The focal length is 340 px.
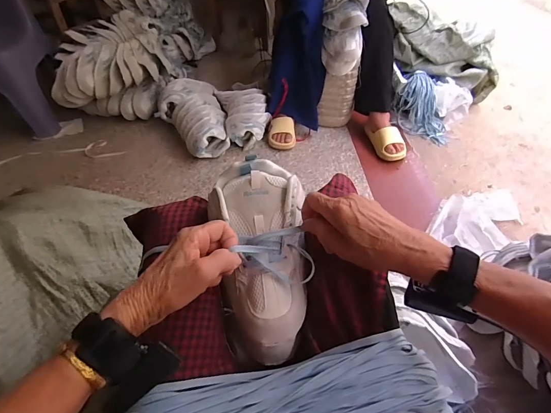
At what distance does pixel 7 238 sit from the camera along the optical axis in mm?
622

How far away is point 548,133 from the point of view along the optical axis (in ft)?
4.784

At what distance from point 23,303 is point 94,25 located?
4.386 ft

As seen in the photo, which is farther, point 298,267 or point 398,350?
point 298,267

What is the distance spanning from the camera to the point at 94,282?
668 millimetres

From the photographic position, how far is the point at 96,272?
0.716 metres

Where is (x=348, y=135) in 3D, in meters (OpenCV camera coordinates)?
(0.287, -0.281, 1.325)

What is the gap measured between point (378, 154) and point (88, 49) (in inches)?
45.57

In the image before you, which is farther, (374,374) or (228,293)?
(228,293)

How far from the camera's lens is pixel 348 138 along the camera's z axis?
1.316 meters

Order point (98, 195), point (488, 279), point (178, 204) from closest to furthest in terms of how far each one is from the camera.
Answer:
point (488, 279)
point (178, 204)
point (98, 195)

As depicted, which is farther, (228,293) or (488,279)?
(228,293)

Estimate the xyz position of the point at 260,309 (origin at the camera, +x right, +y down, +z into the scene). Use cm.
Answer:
(-1.7, 11.7, 38.9)

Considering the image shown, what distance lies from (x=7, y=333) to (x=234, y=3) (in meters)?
1.672

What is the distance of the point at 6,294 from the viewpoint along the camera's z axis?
1.909ft

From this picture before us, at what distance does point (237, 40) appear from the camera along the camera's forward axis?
1797 mm

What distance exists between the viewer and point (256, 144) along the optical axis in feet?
4.230

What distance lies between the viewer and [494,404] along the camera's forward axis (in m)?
0.666

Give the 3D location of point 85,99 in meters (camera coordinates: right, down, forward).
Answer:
(-0.724, -0.408, 1.290)

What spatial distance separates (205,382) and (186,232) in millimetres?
166

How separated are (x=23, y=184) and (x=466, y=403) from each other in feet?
4.574

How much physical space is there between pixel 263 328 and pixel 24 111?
1424mm

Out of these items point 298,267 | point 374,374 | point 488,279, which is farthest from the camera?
point 298,267
